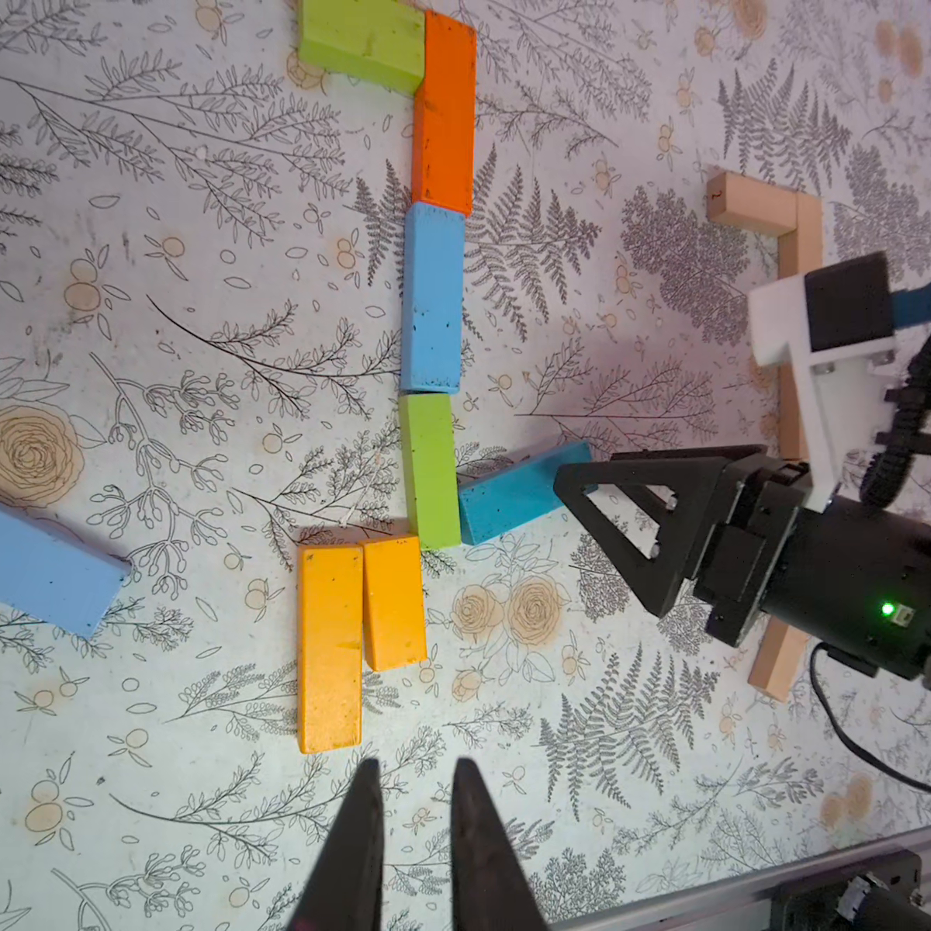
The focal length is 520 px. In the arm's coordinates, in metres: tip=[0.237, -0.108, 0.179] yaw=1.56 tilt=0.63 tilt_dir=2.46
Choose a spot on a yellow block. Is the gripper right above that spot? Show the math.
Yellow block: at (330, 567)
Spot straight below the gripper: (277, 600)
Offset right in the image ~ 0.022 m
Offset up in the image ~ 0.015 m
Image right, in the arm's axes = (cos(yaw), sin(yaw)) = (cos(1.56), sin(1.56)) = (0.011, 1.000)
Image up, in the arm's axes = (-sin(yaw), cos(yaw)) = (-1.000, 0.011)
Move = offset right * image right + offset up * image up = 0.022 * (0.011, 1.000) + 0.015 * (-1.000, 0.011) = (-0.015, 0.022) m
Target = tip + move = (0.237, -0.108) + (-0.015, 0.022) = (0.222, -0.086) m
Length of the move = sqrt((-0.015)**2 + 0.022**2) = 0.027 m
Lined up (within 0.02 m)? 0.027 >= 0.02, so no
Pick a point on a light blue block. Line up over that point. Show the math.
Light blue block: at (506, 499)
Spot straight below the gripper: (277, 600)
Offset right in the image ~ 0.118 m
Offset up in the image ~ 0.043 m
Image right, in the arm's axes = (cos(yaw), sin(yaw)) = (cos(1.56), sin(1.56)) = (0.011, 1.000)
Image up, in the arm's axes = (-sin(yaw), cos(yaw)) = (-1.000, 0.011)
Move = offset right * image right + offset up * image up = 0.118 * (0.011, 1.000) + 0.043 * (-1.000, 0.011) = (-0.042, 0.118) m
Target = tip + move = (0.237, -0.108) + (-0.042, 0.118) = (0.195, 0.010) m
Length of the move = sqrt((-0.042)**2 + 0.118**2) = 0.125 m
Lined up to begin with (within 0.02 m)? 0.125 >= 0.02, so no
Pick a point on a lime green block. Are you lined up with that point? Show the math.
Lime green block: at (361, 36)
Spot straight below the gripper: (277, 600)
Offset right in the image ~ 0.035 m
Offset up in the image ~ 0.248 m
Image right, in the arm's axes = (cos(yaw), sin(yaw)) = (cos(1.56), sin(1.56)) = (0.011, 1.000)
Image up, in the arm's axes = (-sin(yaw), cos(yaw)) = (-1.000, 0.011)
Move = offset right * image right + offset up * image up = 0.035 * (0.011, 1.000) + 0.248 * (-1.000, 0.011) = (-0.248, 0.038) m
Target = tip + move = (0.237, -0.108) + (-0.248, 0.038) = (-0.011, -0.070) m
Length of the move = sqrt((-0.248)**2 + 0.038**2) = 0.251 m
Lined up (within 0.02 m)? 0.251 >= 0.02, so no
